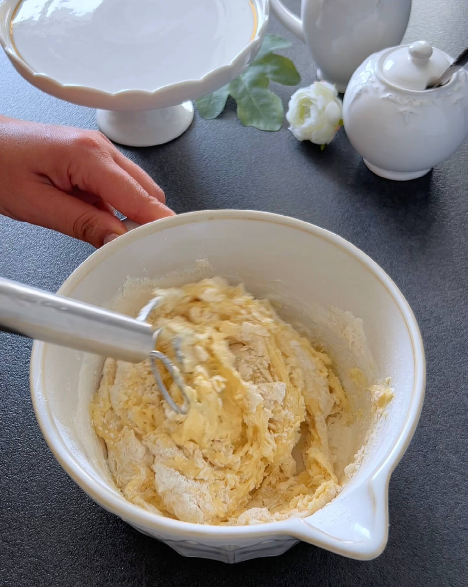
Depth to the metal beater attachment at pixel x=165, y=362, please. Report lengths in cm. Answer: 46.1 cm
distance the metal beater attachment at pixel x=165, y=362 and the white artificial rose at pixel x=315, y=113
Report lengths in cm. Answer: 26.8 cm
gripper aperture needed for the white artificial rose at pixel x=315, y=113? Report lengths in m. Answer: 0.047 m
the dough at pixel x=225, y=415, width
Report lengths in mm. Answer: 152 mm
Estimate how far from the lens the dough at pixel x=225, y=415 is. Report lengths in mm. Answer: 474 mm
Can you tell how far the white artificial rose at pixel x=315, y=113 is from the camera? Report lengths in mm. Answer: 635 mm
